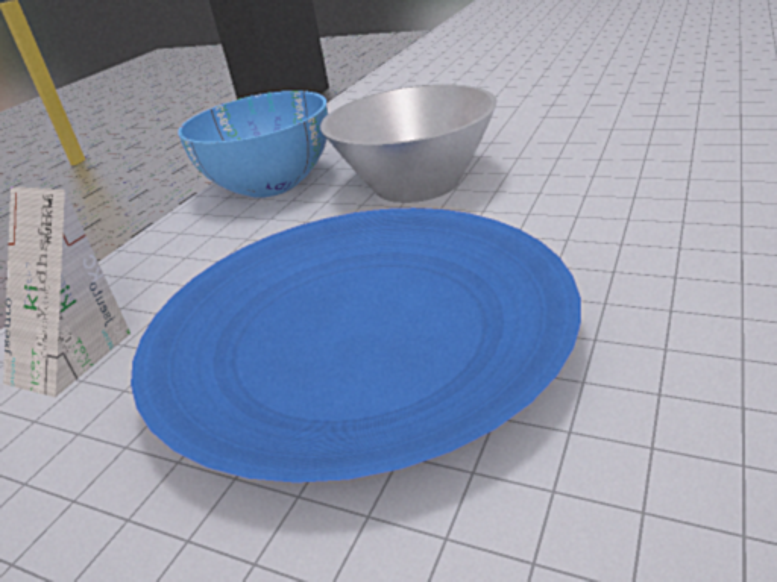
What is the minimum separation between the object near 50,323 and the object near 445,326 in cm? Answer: 2.9cm.
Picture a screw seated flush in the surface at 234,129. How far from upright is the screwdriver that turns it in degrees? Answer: 73 deg.
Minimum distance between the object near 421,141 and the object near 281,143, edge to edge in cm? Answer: 0.4cm.
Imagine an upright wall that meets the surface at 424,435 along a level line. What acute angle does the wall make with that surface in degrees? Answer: 70 deg.
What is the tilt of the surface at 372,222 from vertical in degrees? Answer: 70 deg.
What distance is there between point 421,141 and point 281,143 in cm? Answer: 10.9cm.
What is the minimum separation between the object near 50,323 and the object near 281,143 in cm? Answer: 13.9cm.
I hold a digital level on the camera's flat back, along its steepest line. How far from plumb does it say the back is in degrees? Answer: 32 deg.
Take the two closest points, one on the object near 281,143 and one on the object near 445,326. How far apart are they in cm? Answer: 7.6cm.
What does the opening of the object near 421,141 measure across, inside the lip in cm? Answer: 11.8cm.
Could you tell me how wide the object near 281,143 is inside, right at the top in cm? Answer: 11.1cm.
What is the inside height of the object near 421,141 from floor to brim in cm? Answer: 4.7cm.
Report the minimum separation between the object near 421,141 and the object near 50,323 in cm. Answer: 16.9cm.
